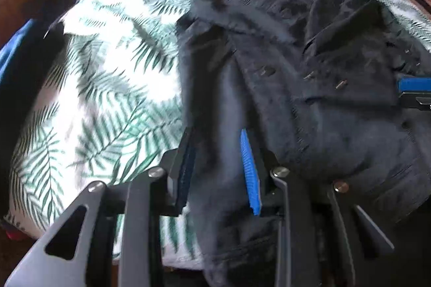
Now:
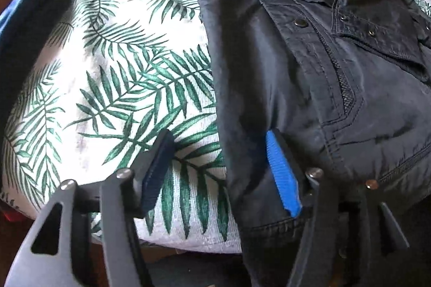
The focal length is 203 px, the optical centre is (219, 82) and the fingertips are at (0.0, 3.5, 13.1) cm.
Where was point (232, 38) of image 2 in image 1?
[203, 91]
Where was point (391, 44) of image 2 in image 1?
[358, 90]
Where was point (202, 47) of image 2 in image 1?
[177, 99]
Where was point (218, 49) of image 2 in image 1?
[188, 103]
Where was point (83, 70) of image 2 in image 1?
[79, 118]
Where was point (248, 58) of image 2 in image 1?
[213, 112]
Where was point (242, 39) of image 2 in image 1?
[211, 92]
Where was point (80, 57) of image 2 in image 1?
[75, 105]
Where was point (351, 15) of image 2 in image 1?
[320, 67]
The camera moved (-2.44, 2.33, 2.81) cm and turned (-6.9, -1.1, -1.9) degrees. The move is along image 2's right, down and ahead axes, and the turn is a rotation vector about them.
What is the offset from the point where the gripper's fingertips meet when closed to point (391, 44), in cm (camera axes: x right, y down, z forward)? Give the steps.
Match in image 1: (358, 90)
Lens distortion: too large to triangulate
Estimated depth ≈ 16.0 cm
Right of the camera ≈ 18.9 cm
Down from the camera ≈ -4.1 cm
Offset = (right, down, depth) - fingertips = (18.9, -4.1, 16.0) - (0.0, 3.5, 13.1) = (18.9, -7.6, 2.9) cm
Between the fingers? no
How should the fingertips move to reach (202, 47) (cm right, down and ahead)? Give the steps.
Match in image 1: (177, 99)
Lens distortion: small
Without the rotation = (177, 99) rotated by (6.9, 1.1, 1.9) degrees = (181, 73)
Disparity in y = 73 - 47 = 26 px
Pixels from centre = 73 - 82 = -9 px
Depth = (focal length × move down - pixels from centre × move ahead) / disparity = (203 × 2.33 - (-9) × 2.81) / 26 = (472.99 - (-25.29)) / 26 = 498.28 / 26 = 19.2 cm
Right of the camera = (x - centre x) × depth / focal length = (202 - 219) × 19.2 / 203 = -1.6 cm
Down from the camera = (y - centre y) × depth / focal length = (47 - 82) × 19.2 / 203 = -3.3 cm
Offset = (right, down, depth) - fingertips = (-1.6, -3.3, 19.2) - (0.0, 3.5, 13.1) = (-1.6, -6.8, 6.1) cm
Between the fingers? no
